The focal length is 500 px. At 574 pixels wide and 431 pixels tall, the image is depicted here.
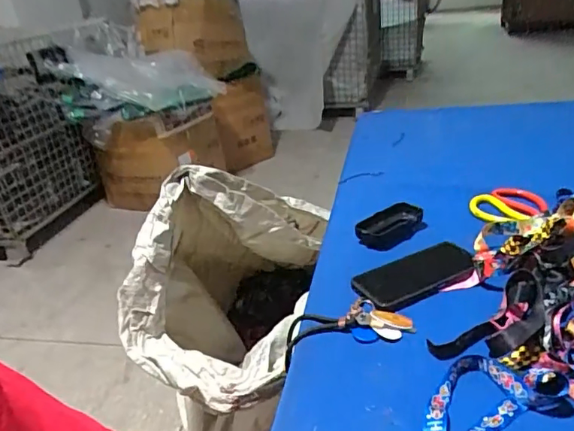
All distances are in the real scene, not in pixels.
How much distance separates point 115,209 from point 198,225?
1.708 meters

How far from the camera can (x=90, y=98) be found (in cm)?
241.0

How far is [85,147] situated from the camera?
8.520ft

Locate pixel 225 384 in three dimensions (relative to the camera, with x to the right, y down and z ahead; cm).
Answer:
(-8.9, 25.0, 72.7)

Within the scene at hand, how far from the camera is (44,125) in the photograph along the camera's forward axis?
2.587 metres

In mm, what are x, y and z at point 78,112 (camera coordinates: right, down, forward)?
(-934, -455, 2389)

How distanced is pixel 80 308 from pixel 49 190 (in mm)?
676

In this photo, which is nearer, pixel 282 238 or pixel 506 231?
pixel 506 231

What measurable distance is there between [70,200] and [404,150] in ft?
6.421

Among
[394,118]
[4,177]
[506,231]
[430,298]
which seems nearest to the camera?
[430,298]

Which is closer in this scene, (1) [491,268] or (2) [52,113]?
(1) [491,268]

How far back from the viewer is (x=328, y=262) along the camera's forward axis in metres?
0.941

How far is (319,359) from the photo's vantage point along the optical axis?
52.2cm

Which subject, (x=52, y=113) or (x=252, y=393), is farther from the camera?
(x=52, y=113)

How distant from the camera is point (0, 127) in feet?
7.024

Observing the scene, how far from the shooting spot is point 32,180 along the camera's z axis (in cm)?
240.9

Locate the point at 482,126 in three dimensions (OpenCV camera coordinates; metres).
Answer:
(0.532, -0.237, 1.341)

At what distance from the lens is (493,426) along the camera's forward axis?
0.410 meters

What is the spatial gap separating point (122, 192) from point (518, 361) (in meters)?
2.426

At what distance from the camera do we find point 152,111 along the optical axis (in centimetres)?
229.1

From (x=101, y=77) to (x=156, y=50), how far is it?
0.462m

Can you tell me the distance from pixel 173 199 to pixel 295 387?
21.83 inches

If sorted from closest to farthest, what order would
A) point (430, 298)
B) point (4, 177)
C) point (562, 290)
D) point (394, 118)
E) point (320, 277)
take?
point (562, 290), point (430, 298), point (320, 277), point (394, 118), point (4, 177)
